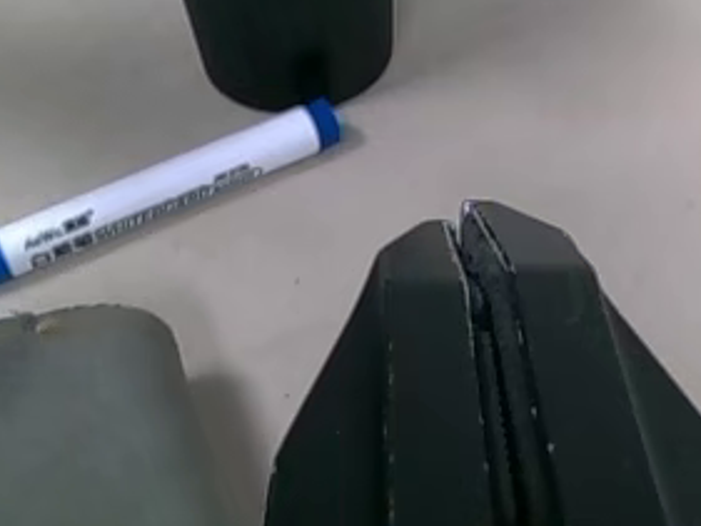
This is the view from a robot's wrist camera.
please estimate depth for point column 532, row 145 26.9 centimetres.
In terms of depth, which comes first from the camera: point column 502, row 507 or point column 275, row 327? Point column 502, row 507.
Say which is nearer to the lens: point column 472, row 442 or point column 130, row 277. Point column 472, row 442.
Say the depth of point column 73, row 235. 25.3 centimetres.
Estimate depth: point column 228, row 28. 27.4 centimetres.
